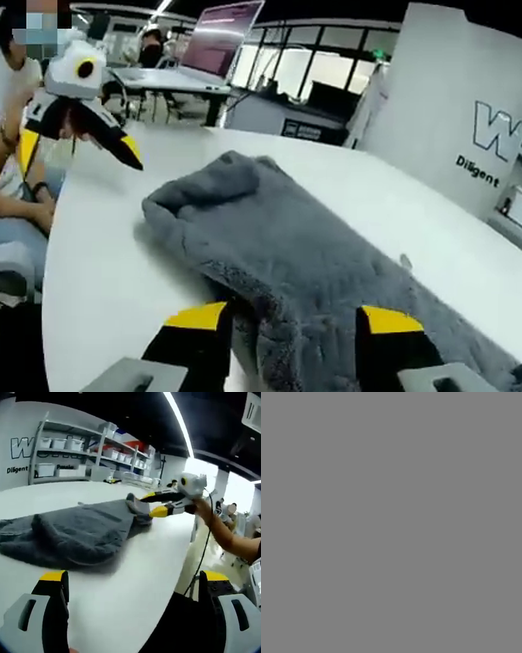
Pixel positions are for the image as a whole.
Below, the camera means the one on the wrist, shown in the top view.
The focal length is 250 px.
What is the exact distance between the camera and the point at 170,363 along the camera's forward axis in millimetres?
66

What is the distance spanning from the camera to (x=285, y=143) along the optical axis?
2.672 feet

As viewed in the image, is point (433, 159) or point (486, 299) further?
point (433, 159)

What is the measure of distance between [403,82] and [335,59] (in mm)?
1939

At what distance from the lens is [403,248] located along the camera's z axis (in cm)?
36.1

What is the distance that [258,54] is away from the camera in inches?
217.81

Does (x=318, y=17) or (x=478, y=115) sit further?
(x=318, y=17)

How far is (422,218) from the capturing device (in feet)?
1.73

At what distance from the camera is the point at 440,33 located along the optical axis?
184.0 centimetres

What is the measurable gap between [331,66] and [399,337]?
182.64 inches

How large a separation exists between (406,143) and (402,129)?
0.16 m

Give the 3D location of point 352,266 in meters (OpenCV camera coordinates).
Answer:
(0.108, 0.085, 0.278)

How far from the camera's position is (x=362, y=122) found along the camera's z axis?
8.152 ft

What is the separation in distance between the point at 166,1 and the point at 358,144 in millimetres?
5567

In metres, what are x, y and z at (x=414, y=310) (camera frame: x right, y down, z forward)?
(0.168, 0.130, 0.225)

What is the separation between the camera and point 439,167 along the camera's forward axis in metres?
2.17

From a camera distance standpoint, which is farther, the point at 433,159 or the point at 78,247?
the point at 433,159
